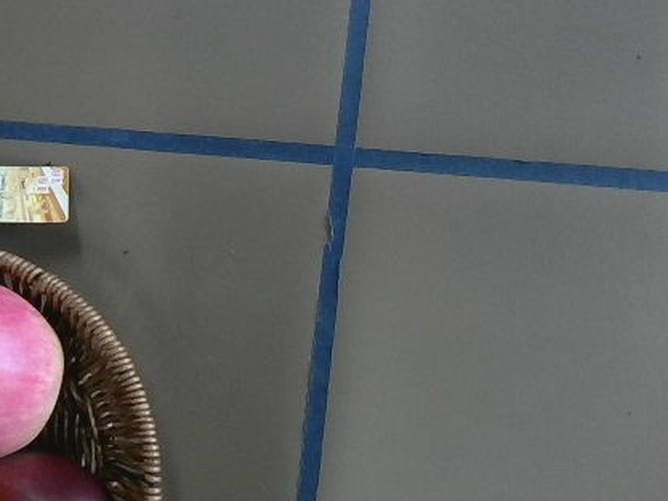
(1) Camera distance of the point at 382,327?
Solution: 0.374 m or so.
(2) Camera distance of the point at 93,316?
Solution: 0.345 m or so.
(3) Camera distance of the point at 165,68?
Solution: 0.395 m or so.
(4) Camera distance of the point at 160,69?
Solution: 0.395 m or so.
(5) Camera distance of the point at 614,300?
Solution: 0.363 m or so.
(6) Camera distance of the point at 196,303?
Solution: 0.385 m or so.
